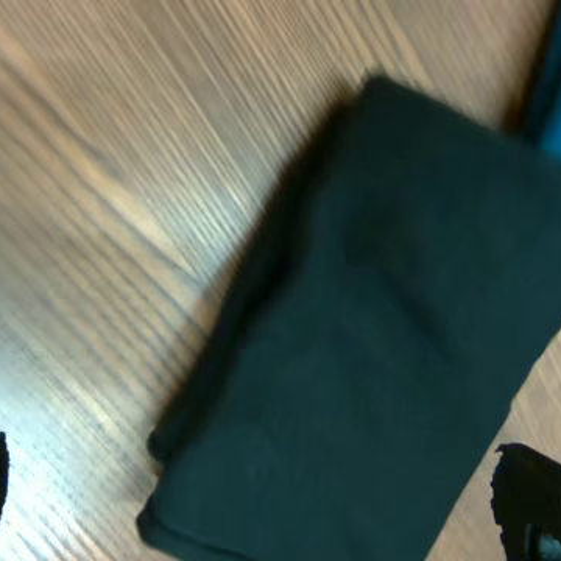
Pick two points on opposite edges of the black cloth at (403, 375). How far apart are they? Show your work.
Physical size ≈ 14.4 cm
Edges: (240, 267), (492, 434)
Size in the image = sqrt((492 - 240)^2 + (434 - 267)^2) = 302 px
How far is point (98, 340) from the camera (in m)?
0.238
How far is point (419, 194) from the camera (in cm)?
21.7
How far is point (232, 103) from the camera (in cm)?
24.2
